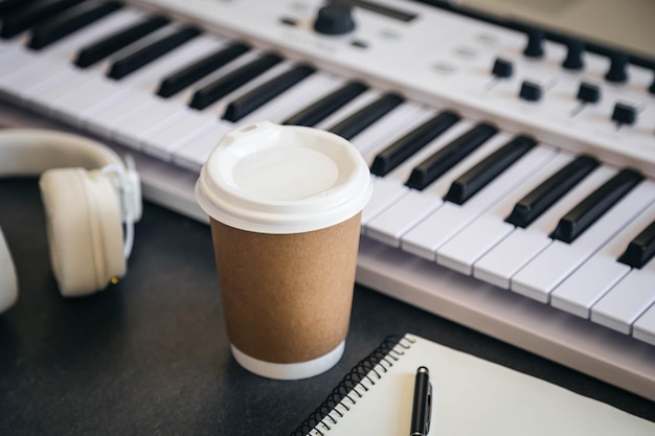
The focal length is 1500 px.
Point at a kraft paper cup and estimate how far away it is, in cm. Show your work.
Position in the image: (286, 244)
Opposite edges: (281, 127), (290, 377)
Size in the image = sqrt((290 - 281)^2 + (377 - 127)^2) = 250 px
True size ≈ 12.7 cm
Distance from the camera = focal length * true size / size in the image = 1500 * 12.7 / 250 = 76.2 cm
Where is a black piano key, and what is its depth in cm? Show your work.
Position in the image: (550, 191)
Opposite edges: (510, 223), (592, 158)
Size in the image = sqrt((592 - 510)^2 + (223 - 158)^2) = 105 px
True size ≈ 6.2 cm
Distance from the camera = focal length * true size / size in the image = 1500 * 6.2 / 105 = 88.6 cm
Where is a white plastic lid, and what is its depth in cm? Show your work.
Position in the image: (284, 180)
Opposite edges: (198, 180), (369, 178)
Size in the image = sqrt((369 - 198)^2 + (180 - 178)^2) = 171 px
True size ≈ 8.5 cm
Distance from the camera = focal length * true size / size in the image = 1500 * 8.5 / 171 = 74.6 cm
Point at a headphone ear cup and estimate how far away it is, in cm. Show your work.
Position in the image: (83, 229)
Opposite edges: (72, 168), (92, 292)
Size in the image = sqrt((92 - 72)^2 + (292 - 168)^2) = 126 px
True size ≈ 6.9 cm
Distance from the camera = focal length * true size / size in the image = 1500 * 6.9 / 126 = 82.1 cm
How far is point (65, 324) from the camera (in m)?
0.85
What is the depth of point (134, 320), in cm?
85.0
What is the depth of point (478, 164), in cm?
90.6
